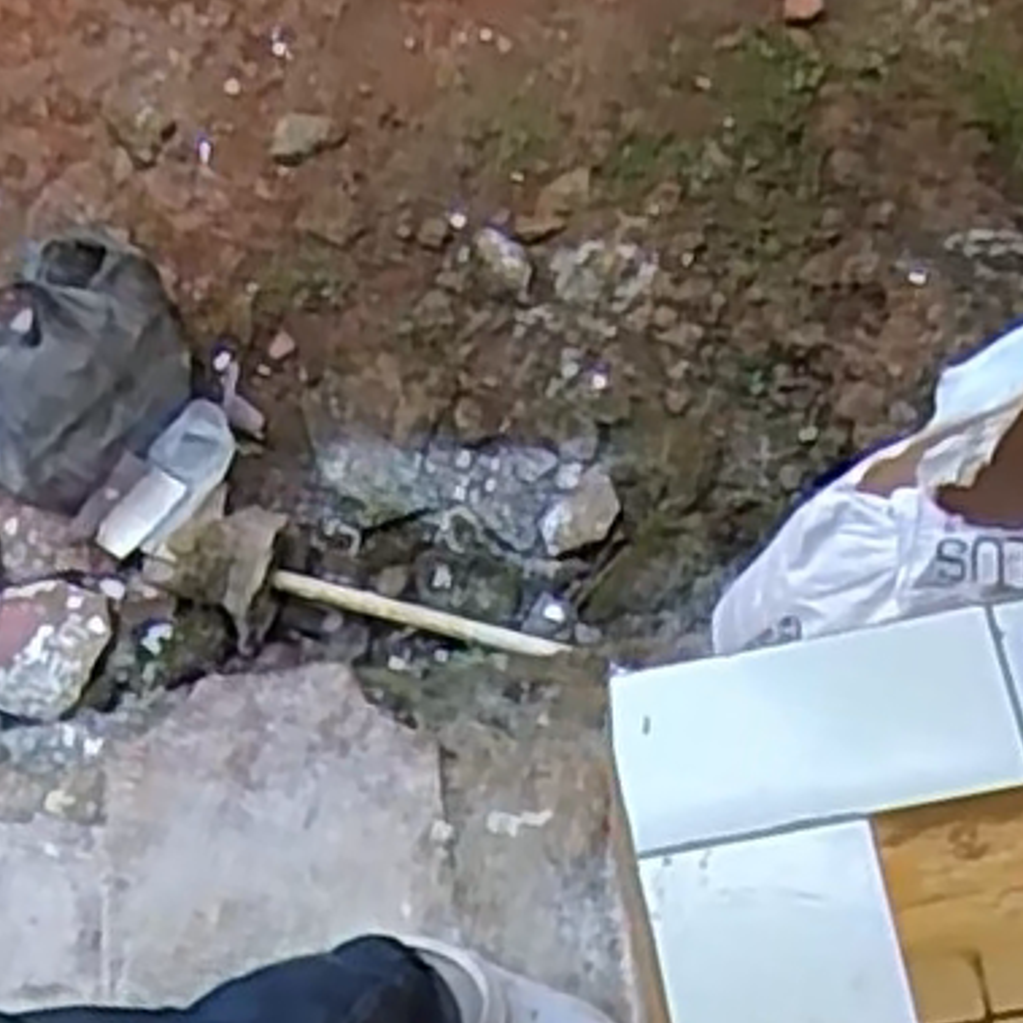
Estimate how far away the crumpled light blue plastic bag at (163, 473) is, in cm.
167.6
